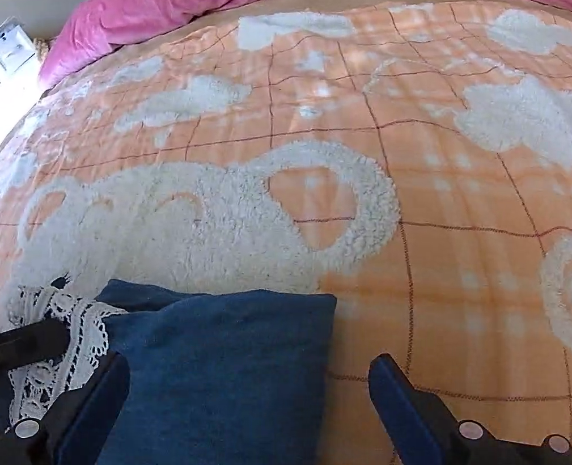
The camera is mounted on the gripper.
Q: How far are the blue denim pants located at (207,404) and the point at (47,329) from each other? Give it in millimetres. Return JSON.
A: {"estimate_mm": 88}
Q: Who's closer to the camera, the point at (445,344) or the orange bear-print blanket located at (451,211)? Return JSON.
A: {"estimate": "point at (445,344)"}
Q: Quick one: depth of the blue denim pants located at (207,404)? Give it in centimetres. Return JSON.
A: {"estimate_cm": 11}
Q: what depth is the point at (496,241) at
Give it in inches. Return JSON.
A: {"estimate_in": 6}
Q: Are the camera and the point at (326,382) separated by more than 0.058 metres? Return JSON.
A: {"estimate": true}
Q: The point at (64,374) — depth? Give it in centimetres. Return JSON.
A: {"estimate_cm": 13}
